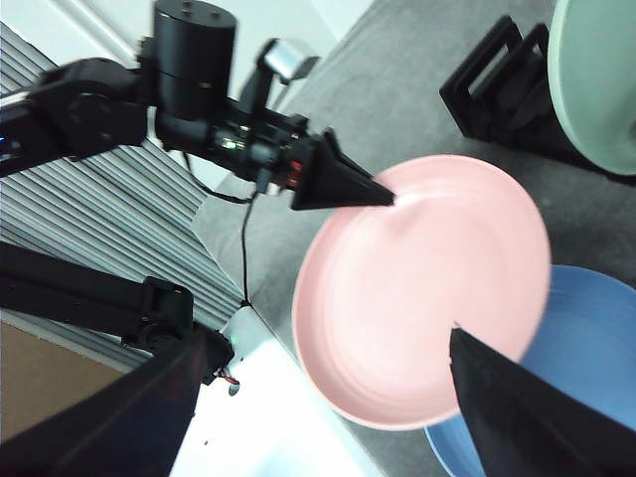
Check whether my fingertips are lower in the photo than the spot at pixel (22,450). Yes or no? No.
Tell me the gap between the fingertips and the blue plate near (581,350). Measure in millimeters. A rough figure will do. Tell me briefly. My estimate: 310 millimeters.
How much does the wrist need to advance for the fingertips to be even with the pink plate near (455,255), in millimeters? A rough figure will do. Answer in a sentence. The pink plate near (455,255) is 198 millimeters ahead.
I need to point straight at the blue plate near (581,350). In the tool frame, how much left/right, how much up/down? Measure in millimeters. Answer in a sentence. The sideways and vertical offset from the gripper's axis to the blue plate near (581,350) is 200 millimeters to the right and 139 millimeters down.
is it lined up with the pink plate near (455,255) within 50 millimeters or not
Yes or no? no
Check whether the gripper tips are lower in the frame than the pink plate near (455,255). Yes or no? Yes.
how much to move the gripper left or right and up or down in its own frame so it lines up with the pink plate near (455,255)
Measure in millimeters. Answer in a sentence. You'd move 95 millimeters to the right and 60 millimeters down.
